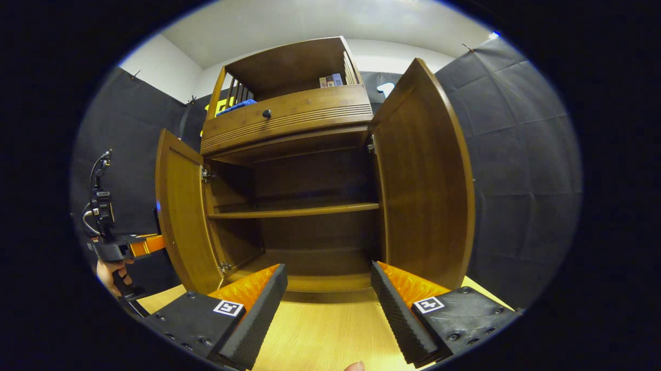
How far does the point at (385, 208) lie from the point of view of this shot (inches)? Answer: 15.6
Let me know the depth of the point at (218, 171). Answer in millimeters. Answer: 546
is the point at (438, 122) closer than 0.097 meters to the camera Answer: no
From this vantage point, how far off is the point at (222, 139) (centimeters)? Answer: 45.6
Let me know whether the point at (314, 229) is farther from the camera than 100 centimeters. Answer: no
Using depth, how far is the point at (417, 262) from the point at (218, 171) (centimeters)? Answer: 67.2
